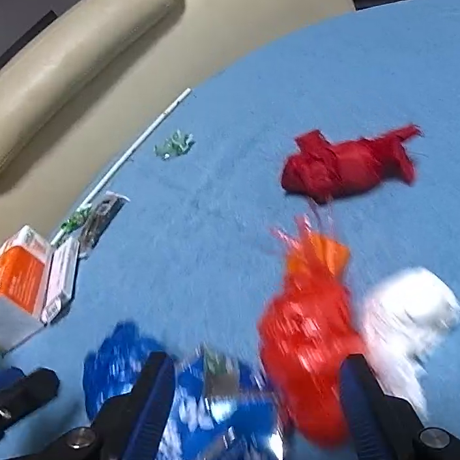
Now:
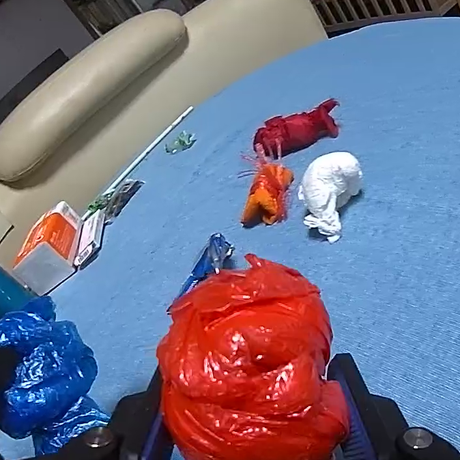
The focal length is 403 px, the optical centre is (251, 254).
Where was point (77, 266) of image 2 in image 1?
[45, 322]
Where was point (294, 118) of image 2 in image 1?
[349, 149]
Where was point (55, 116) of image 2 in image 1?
[16, 110]
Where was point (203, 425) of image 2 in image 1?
moved
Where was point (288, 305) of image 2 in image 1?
moved
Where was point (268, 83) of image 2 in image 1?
[288, 65]
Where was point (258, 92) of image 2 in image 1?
[276, 78]
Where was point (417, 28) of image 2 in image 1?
out of view
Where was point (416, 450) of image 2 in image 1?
on the gripper
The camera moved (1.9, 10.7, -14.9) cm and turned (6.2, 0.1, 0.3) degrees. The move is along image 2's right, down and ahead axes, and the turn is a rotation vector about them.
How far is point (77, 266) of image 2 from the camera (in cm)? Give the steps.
In image 1: (45, 322)
Lens distortion: too large to triangulate
Depth by eye ≈ 55.0 cm
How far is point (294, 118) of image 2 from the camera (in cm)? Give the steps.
In image 1: (349, 149)
Lens distortion: too large to triangulate
Depth by eye ≈ 42.5 cm
